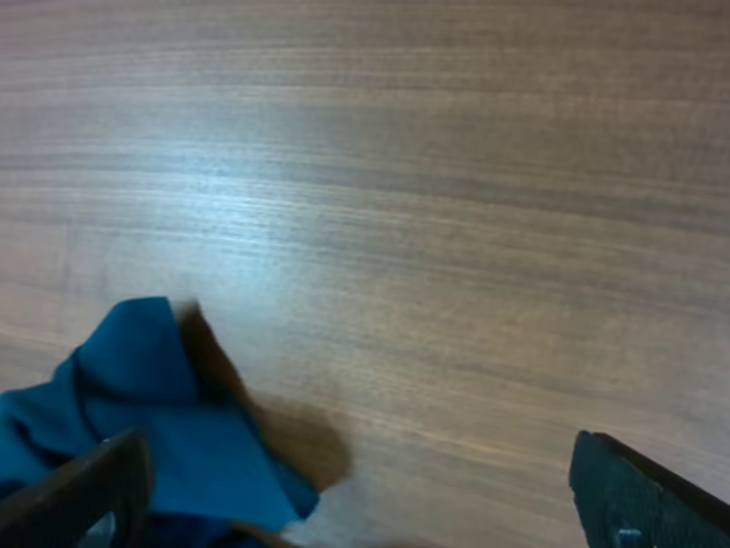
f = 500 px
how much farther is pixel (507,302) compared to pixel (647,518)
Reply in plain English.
Estimated 0.218 m.
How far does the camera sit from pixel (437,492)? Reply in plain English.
0.298 m or so.
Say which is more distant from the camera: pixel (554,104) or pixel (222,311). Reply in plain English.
My answer is pixel (222,311).
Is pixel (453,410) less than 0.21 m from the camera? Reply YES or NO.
NO
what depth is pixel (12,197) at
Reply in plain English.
It's about 0.410 m away.
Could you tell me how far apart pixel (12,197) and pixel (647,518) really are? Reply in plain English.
They're about 0.485 m apart.
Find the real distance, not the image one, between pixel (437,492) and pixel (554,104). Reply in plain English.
roughly 0.241 m
